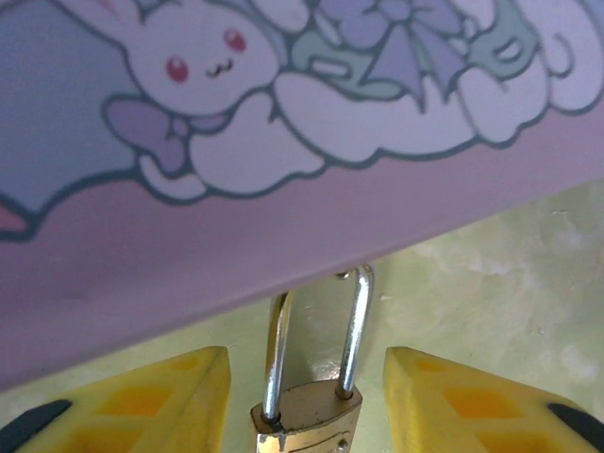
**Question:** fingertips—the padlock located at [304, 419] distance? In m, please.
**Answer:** About 0.019 m.

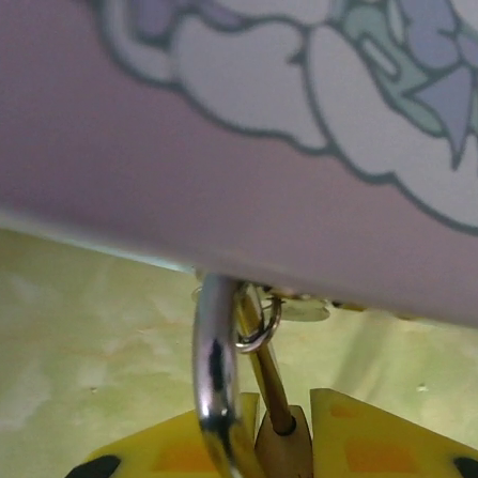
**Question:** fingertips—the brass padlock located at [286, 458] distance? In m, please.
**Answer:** About 0.023 m.

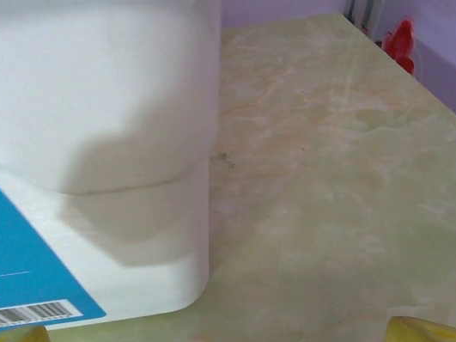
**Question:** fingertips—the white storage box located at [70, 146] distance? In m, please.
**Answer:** About 0.062 m.

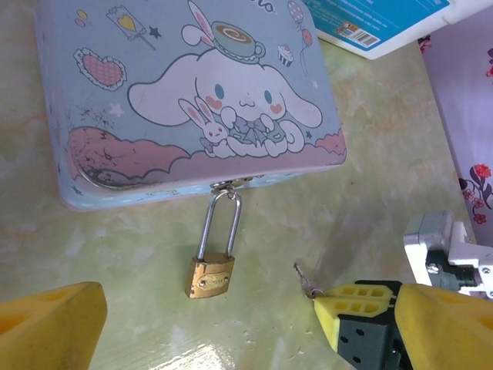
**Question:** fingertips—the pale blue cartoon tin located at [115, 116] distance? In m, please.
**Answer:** About 0.083 m.

